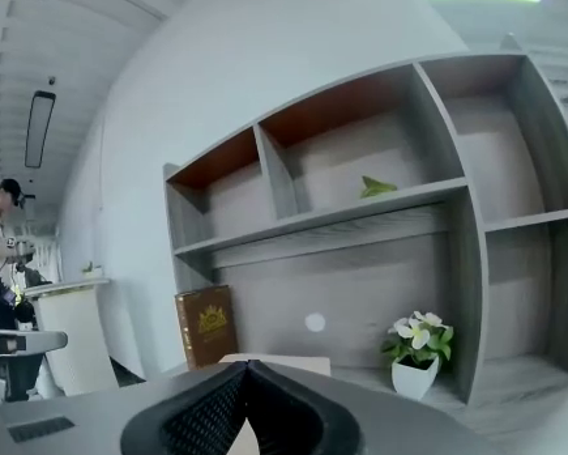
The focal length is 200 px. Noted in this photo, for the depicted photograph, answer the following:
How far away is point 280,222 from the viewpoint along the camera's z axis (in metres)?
0.346

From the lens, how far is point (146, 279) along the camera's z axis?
0.755 metres

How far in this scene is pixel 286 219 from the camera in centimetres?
34.2

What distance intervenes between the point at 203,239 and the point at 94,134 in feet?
6.408

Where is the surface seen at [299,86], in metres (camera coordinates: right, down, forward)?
(0.053, -0.382, 0.505)

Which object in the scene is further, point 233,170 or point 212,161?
point 233,170

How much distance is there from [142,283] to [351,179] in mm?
958

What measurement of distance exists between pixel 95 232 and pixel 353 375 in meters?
1.799

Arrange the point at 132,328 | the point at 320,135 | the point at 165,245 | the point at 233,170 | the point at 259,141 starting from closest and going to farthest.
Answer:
the point at 259,141
the point at 320,135
the point at 233,170
the point at 165,245
the point at 132,328

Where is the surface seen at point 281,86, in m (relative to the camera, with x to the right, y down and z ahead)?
(0.005, -0.401, 0.527)

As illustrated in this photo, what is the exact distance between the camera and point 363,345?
1.258ft

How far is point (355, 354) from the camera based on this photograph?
15.23 inches

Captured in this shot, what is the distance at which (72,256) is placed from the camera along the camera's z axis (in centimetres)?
157.0

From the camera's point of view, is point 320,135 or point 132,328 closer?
point 320,135

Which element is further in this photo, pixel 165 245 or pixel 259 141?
pixel 165 245

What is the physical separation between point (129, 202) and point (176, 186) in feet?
1.955

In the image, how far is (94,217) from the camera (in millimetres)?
1148

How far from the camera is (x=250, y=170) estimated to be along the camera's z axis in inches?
21.12

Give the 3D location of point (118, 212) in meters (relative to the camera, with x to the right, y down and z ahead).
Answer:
(-0.964, -0.129, 0.929)

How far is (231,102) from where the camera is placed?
1.961 ft

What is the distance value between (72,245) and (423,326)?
304.3 cm

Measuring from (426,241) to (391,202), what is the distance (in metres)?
0.147

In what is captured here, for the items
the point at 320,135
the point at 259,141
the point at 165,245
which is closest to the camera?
the point at 259,141
